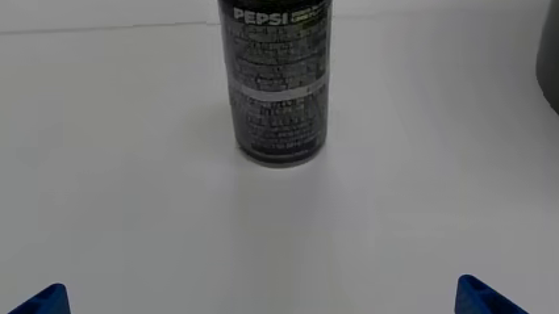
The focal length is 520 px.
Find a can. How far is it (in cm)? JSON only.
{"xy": [274, 54], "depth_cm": 23.1}
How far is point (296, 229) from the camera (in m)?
0.254
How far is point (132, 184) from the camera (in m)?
0.280
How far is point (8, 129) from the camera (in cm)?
31.5
